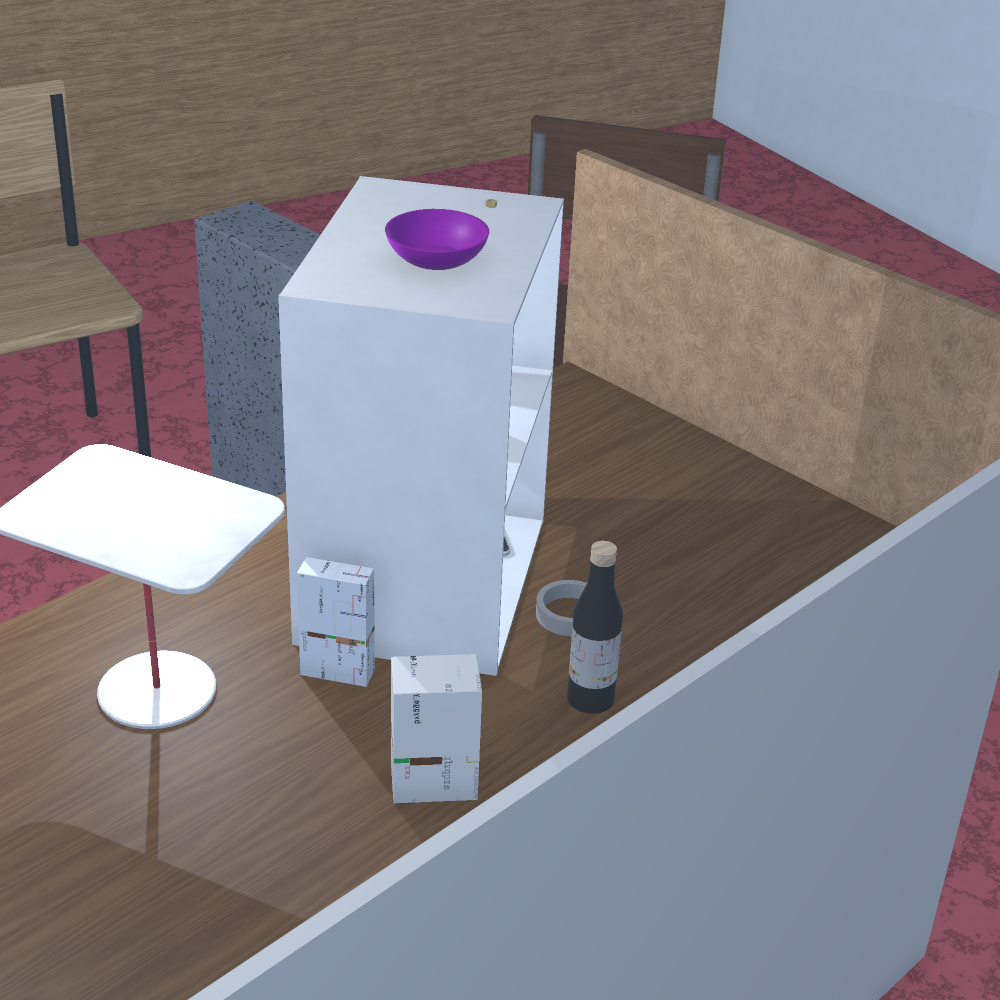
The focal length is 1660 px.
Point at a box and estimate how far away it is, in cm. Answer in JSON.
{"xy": [435, 728], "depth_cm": 186.3}
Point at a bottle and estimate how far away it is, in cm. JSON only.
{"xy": [596, 636], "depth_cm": 199.9}
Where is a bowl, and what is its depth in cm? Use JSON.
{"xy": [437, 237], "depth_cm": 200.2}
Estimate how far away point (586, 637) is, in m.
2.004
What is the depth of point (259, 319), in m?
3.414
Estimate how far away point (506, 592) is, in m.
2.259
